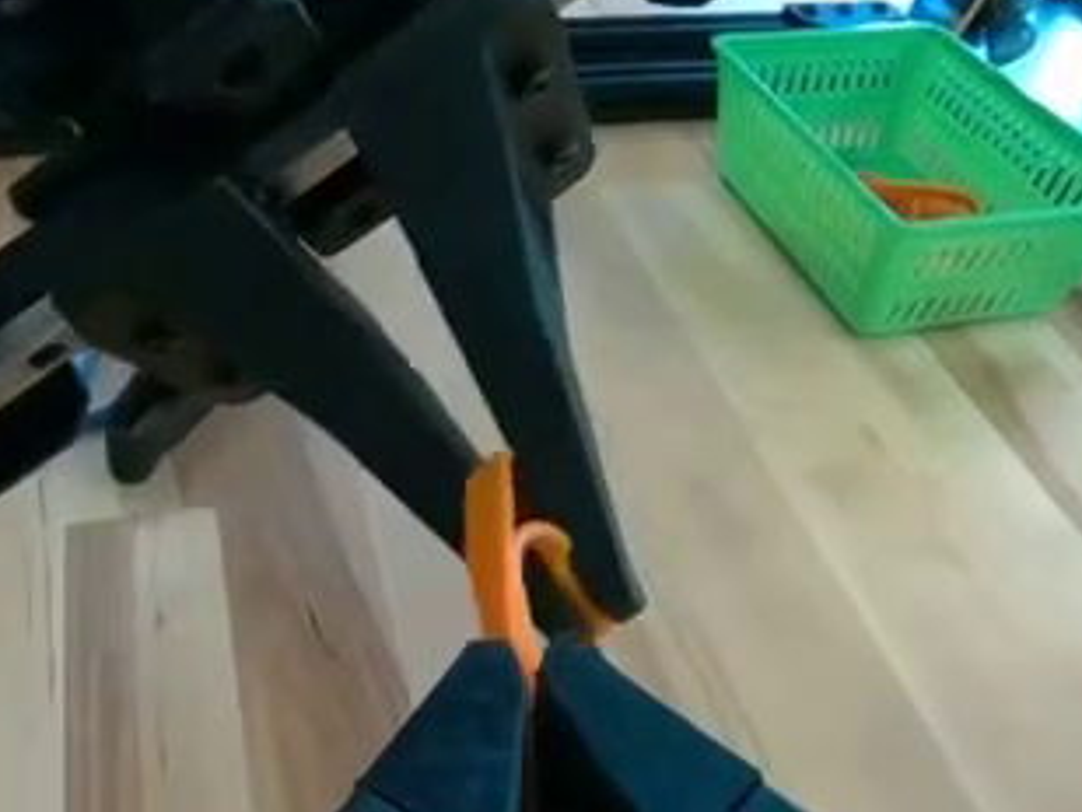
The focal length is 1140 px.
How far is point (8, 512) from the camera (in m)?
0.336
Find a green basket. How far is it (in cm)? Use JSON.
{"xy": [880, 103], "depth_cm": 50.8}
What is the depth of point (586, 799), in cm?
7.9
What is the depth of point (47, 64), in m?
0.146
